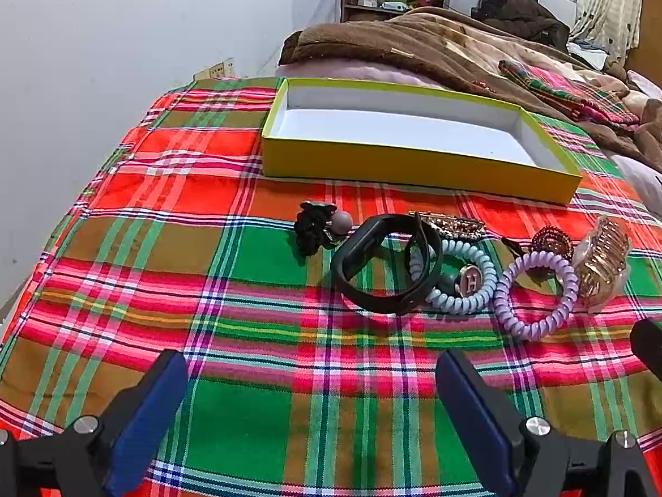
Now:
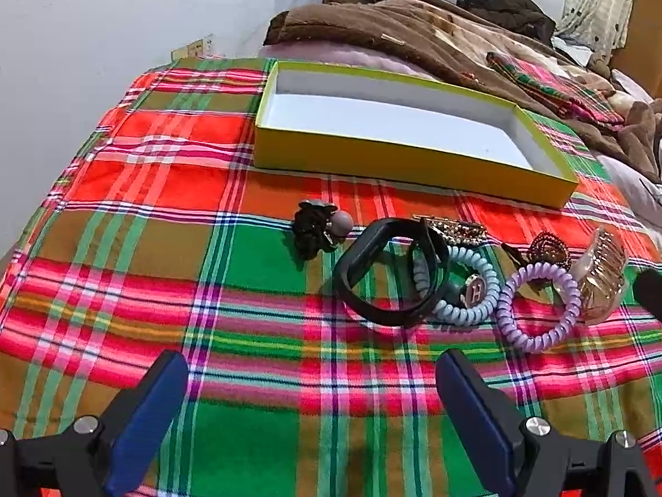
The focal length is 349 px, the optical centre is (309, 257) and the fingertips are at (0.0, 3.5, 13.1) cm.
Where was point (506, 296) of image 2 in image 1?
[503, 286]
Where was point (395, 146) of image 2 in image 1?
[398, 150]
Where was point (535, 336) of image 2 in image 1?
[532, 323]
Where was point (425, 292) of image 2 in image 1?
[418, 281]
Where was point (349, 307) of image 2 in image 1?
[346, 297]
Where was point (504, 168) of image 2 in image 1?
[506, 166]
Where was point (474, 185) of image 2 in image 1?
[477, 185]
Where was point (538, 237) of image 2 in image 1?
[540, 231]
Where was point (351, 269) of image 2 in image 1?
[346, 261]
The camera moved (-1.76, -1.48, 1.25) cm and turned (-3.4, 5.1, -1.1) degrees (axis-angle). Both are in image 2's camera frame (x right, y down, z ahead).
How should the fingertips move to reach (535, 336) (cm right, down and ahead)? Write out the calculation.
In image 1: (532, 323)
Lens distortion: too large to triangulate
Depth by eye ≈ 16.9 cm
Right of the camera ≈ 13.2 cm
Down from the camera ≈ 4.6 cm
From the fingertips = (right, down, depth) - fingertips = (13.2, 4.6, 16.9) - (0.0, 3.5, 13.1) = (13.2, 1.1, 3.8) cm
Is that point where the fingertips would close? no
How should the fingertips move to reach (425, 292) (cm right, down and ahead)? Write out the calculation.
In image 1: (418, 281)
Lens distortion: small
With the camera's turn undone = (418, 281) rotated by (3.4, -5.1, 1.1) degrees = (384, 262)
Disparity in x = 384 - 425 = -41 px
Pixels from centre = 384 - 309 = 75 px
Depth = (focal length × move right - pixels from centre × move ahead) / disparity = (349 × (-1.76) - 75 × 1.25) / (-41) = (-614.24 - 93.75) / (-41) = -707.99 / (-41) = 17.3 cm
Right of the camera ≈ 6.0 cm
Down from the camera ≈ 1.8 cm
From the fingertips = (right, down, depth) - fingertips = (6.0, 1.8, 17.3) - (0.0, 3.5, 13.1) = (6.0, -1.7, 4.2) cm
Is that point where the fingertips would close? no
